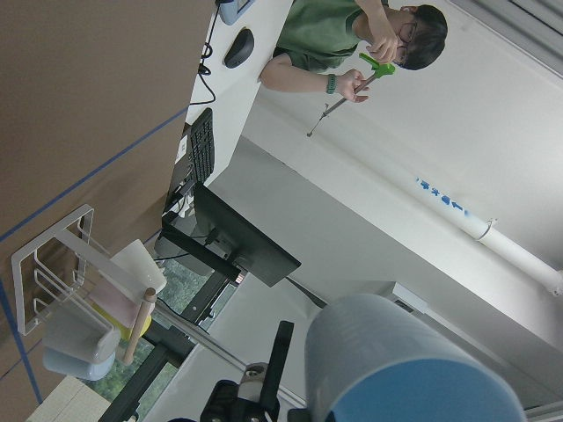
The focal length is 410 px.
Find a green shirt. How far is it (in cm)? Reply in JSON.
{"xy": [318, 37], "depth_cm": 136.4}
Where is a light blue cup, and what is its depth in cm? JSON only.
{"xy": [378, 365], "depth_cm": 17.7}
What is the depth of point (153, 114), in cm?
63.7
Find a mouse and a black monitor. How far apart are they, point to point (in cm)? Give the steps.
Mouse: pixel (241, 48), depth ≈ 102.5 cm
Black monitor: pixel (251, 250), depth ≈ 109.4 cm
Gap in the image plane ≈ 51.2 cm
Depth gap = 109.4 - 102.5 = 6.9 cm
Straight-line distance = sqrt(gap in the image plane^2 + depth gap^2) = sqrt(51.2^2 + 6.9^2) = 51.7 cm
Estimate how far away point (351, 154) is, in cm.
257.3
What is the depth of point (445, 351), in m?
0.182
